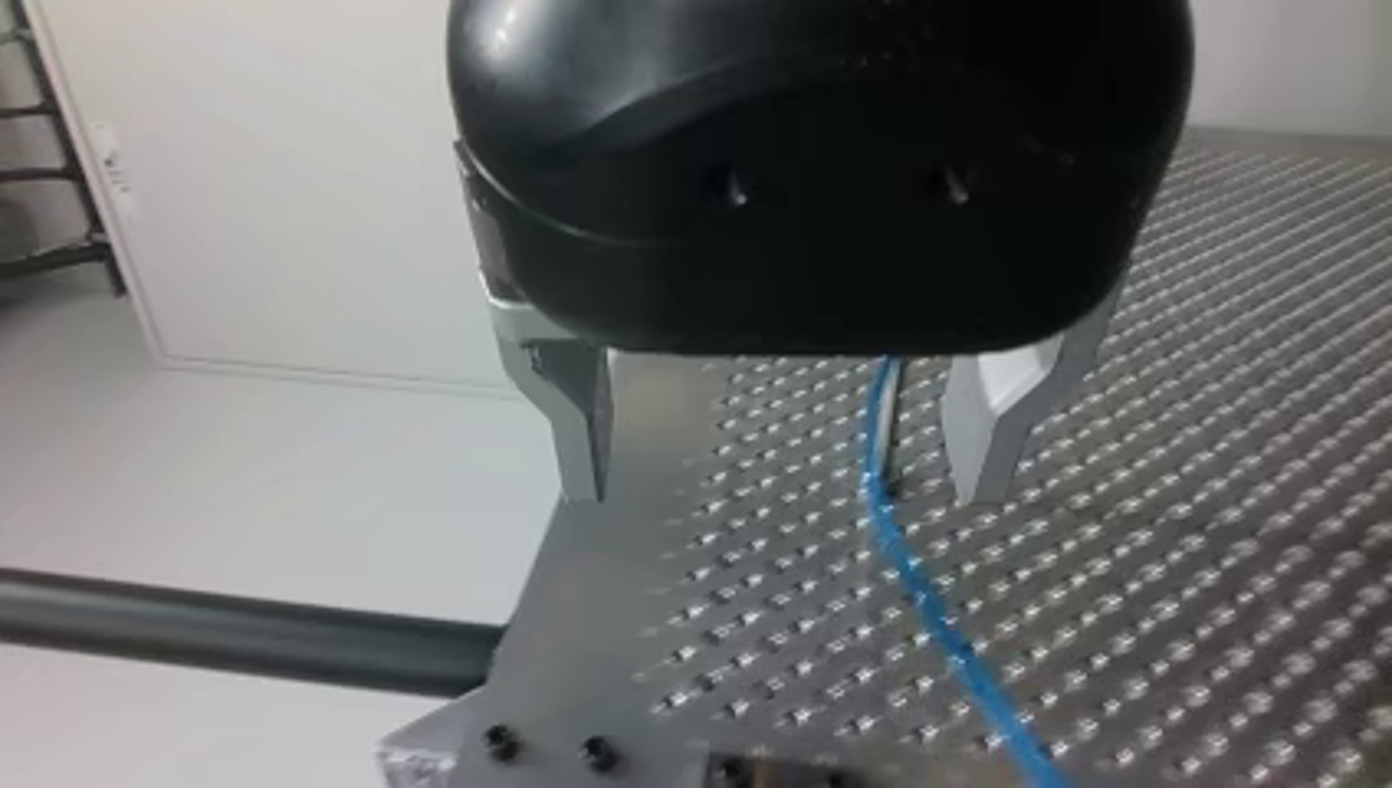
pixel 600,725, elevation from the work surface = 0 millimetres
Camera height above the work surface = 262 millimetres
